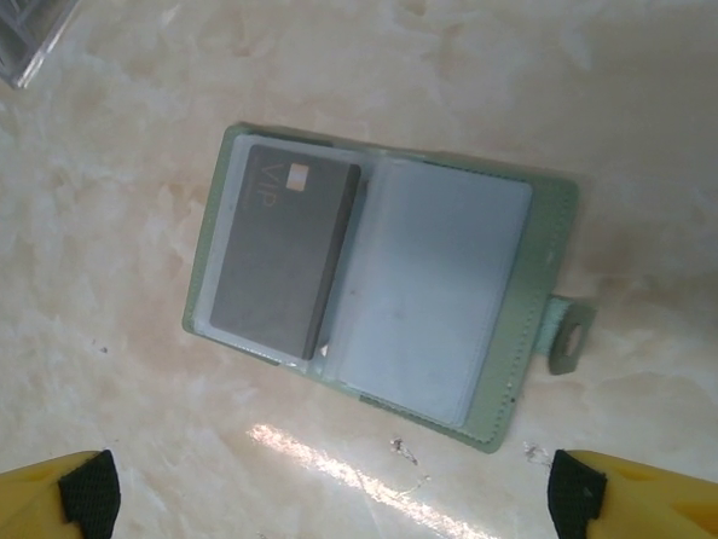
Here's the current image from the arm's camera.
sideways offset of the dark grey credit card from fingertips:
left by 0.8in
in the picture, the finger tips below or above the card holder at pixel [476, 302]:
below
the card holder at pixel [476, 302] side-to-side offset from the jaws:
right by 2.2in
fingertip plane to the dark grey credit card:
5.1in
